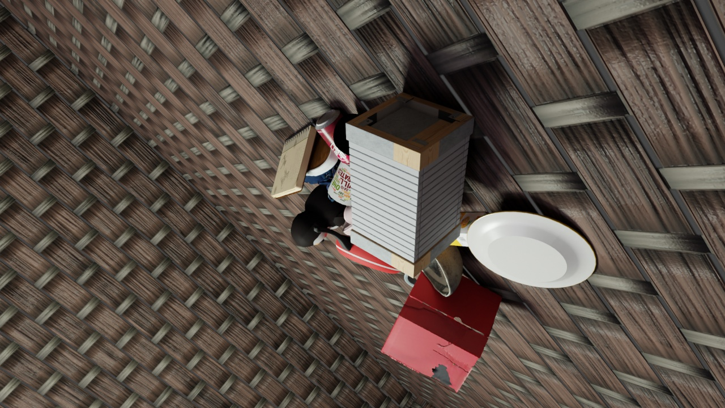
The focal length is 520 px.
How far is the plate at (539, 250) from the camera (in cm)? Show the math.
Endpoints: (466, 231), (596, 266)
Real size ≈ 24.5 cm
Size in the image = √((596 - 466)² + (266 - 231)²) = 135 px
Distance = focal length · real size / size in the image = 520 · 24.5 / 135 = 94.4 cm
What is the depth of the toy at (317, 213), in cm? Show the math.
Endpoints: (318, 185), (318, 244)
Real size ≈ 16.4 cm
Size in the image = 244 - 185 = 59 px
Distance = focal length · real size / size in the image = 520 · 16.4 / 59 = 144.5 cm
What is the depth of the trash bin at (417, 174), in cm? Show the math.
Endpoints: (409, 95), (409, 276)
Real size ≈ 30.7 cm
Size in the image = 276 - 95 = 181 px
Distance = focal length · real size / size in the image = 520 · 30.7 / 181 = 88.2 cm
